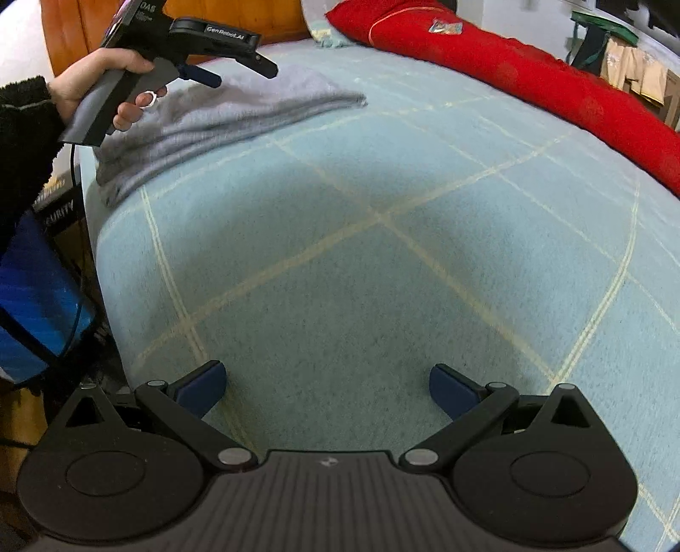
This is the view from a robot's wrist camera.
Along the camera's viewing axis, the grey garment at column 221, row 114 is 32.3 centimetres out.
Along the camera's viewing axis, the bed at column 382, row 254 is 22.1 centimetres out.
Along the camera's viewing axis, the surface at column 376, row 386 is 16.2 centimetres out.
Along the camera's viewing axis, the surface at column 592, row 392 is 14.2 centimetres out.
